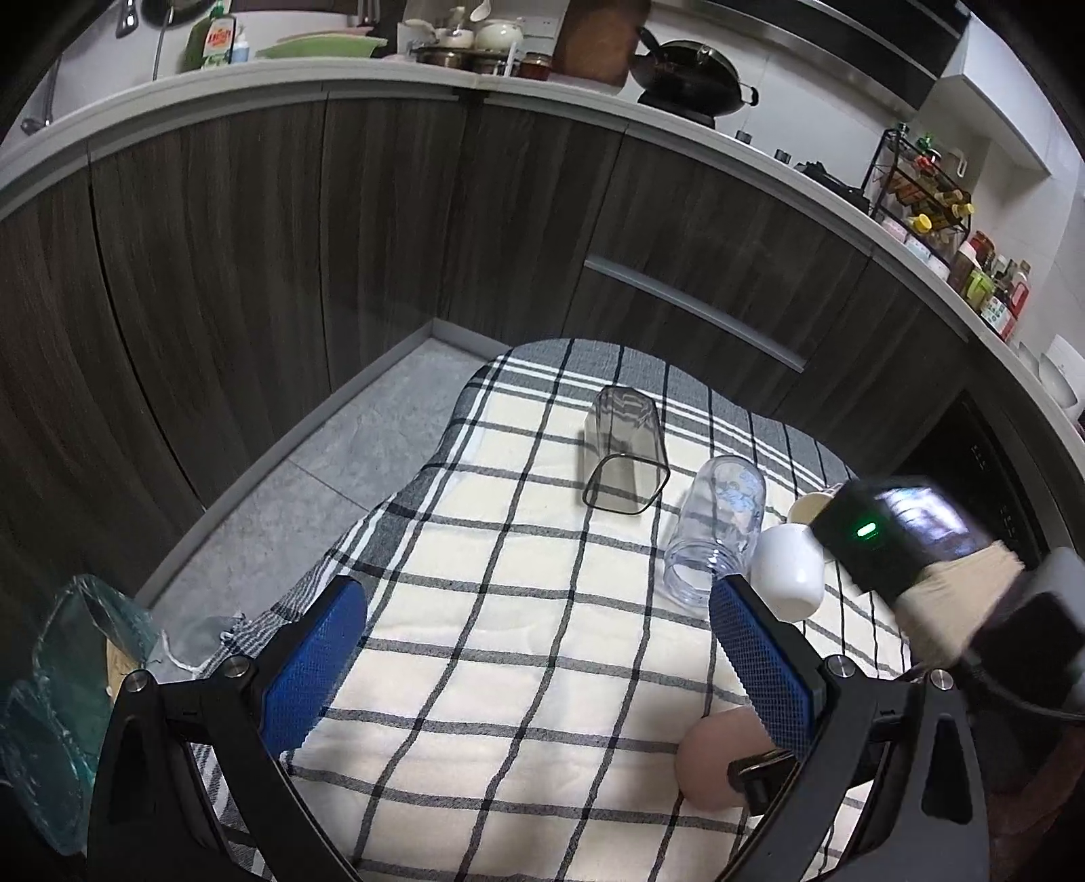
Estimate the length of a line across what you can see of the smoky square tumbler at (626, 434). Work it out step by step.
Physical span ≈ 10.9 cm
Edge pixels: (622, 514), (630, 386)
Span in the image = √((630 - 622)² + (514 - 386)²) = 128 px
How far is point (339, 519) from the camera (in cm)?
80.5
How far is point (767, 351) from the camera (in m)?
0.855
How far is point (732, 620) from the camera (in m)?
0.094
